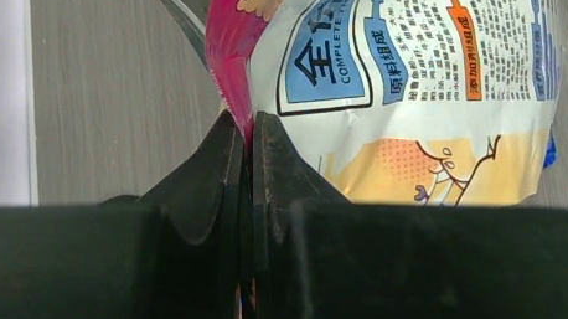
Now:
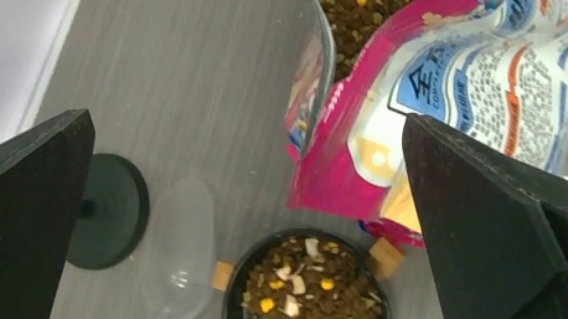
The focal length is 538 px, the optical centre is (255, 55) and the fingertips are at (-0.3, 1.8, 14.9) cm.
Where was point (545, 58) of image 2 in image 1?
out of view
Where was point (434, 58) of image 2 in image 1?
[323, 24]
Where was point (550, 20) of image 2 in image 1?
out of view
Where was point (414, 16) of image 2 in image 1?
[232, 12]
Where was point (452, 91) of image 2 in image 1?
[366, 48]
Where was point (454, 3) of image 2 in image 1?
out of view
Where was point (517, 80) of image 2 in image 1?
out of view
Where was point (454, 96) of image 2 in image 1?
[371, 53]
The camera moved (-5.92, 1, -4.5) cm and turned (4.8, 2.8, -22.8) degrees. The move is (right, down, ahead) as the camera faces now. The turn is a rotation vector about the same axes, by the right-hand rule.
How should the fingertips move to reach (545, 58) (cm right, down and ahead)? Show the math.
In image 1: out of view, so can't triangulate
Depth ≈ 29.3 cm
Right of the camera = (x − centre x) × depth / focal length = (545 − 255) × 29.3 / 538 = 15.8 cm
Down from the camera = (y − centre y) × depth / focal length = (58 − 55) × 29.3 / 538 = 0.2 cm
Offset = (right, down, depth) − fingertips = (15.8, 0.2, 29.3) − (-0.3, 1.8, 14.9) = (16.1, -1.6, 14.4) cm
Would closing now pinch that exact spot? no
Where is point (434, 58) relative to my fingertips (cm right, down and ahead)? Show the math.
In image 1: (323, 24)
Lens distortion: small
Corrected for the turn = (323, 24) rotated by (-4.8, -2.8, 22.8) degrees = (295, 91)
Disparity in x = 295 − 434 = -139 px
Pixels from centre = 295 − 255 = 40 px
Depth = (focal length × move right − pixels from centre × move ahead) / disparity = (538 × (-5.92) − 40 × (-4.5)) / (-139) = (-3184.96 − (-180)) / (-139) = -3004.96 / (-139) = 21.6 cm
Right of the camera = (x − centre x) × depth / focal length = (434 − 255) × 21.6 / 538 = 7.2 cm
Down from the camera = (y − centre y) × depth / focal length = (58 − 55) × 21.6 / 538 = 0.1 cm
Offset = (right, down, depth) − fingertips = (7.2, 0.1, 21.6) − (-0.3, 1.8, 14.9) = (7.5, -1.7, 6.7) cm
Would closing now pinch that exact spot? no
